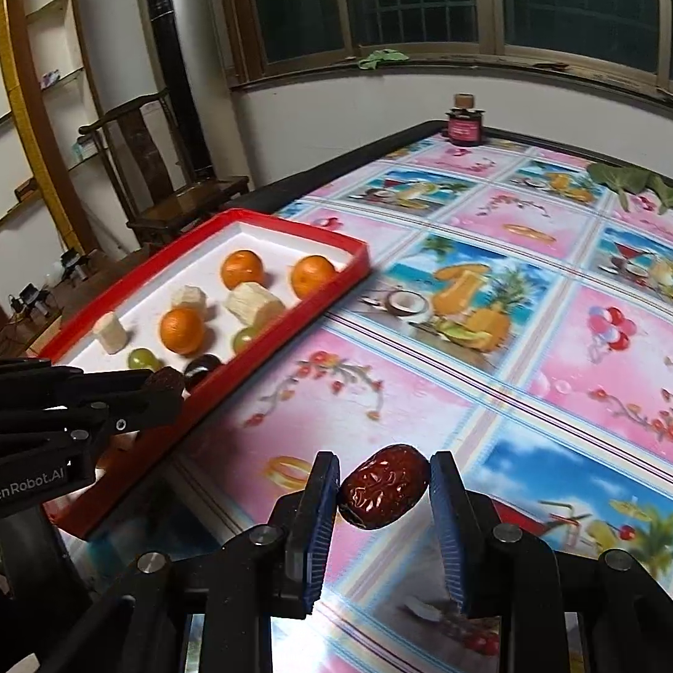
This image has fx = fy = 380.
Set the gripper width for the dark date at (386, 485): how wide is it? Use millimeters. around 20 millimeters
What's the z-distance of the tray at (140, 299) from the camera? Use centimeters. around 32 centimeters
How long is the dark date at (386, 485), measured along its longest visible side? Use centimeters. around 3 centimeters
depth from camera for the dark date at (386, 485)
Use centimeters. around 11 centimeters
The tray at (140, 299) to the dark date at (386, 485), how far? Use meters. around 0.34 meters
